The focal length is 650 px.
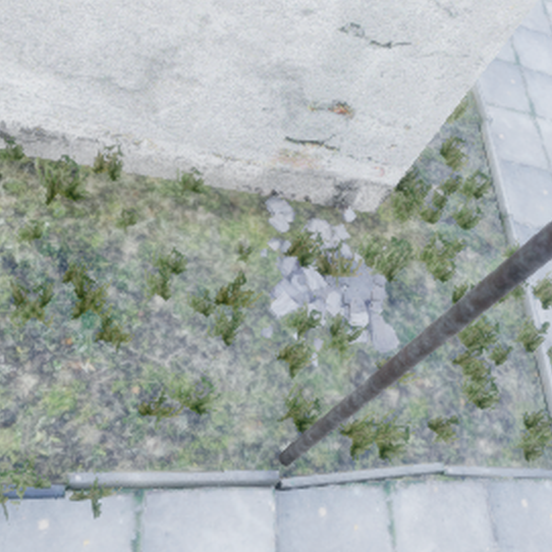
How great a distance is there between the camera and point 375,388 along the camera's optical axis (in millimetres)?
3886

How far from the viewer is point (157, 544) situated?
4.88 m

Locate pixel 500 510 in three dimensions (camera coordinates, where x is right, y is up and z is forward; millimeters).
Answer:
(2061, -2118, 5770)

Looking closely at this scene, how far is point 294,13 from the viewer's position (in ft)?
15.3

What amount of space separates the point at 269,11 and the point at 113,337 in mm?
2759

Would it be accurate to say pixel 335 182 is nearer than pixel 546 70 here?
Yes

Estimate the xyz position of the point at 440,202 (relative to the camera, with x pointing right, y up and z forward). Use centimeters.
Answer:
(192, 85, 724)

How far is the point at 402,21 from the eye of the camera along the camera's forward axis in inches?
185

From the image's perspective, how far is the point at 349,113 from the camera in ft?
18.3

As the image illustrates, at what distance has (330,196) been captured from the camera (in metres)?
6.69

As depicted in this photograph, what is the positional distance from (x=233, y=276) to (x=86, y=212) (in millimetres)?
1363

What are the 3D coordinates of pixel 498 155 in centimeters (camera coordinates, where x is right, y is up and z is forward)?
(293, 158, 810)

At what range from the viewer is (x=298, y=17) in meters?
4.70

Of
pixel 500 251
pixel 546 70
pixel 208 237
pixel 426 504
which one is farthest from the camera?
pixel 546 70

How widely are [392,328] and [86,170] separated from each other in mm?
3184

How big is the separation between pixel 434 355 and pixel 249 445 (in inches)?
81.6

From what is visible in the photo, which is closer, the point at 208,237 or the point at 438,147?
the point at 208,237

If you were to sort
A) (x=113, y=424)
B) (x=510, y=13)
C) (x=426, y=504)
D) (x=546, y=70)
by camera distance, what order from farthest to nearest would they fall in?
(x=546, y=70), (x=426, y=504), (x=113, y=424), (x=510, y=13)

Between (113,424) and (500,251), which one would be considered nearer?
(113,424)

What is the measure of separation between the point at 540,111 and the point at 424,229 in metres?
3.38

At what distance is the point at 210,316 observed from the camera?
5866 mm

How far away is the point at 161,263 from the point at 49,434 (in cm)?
160

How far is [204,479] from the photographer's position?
5.07 m
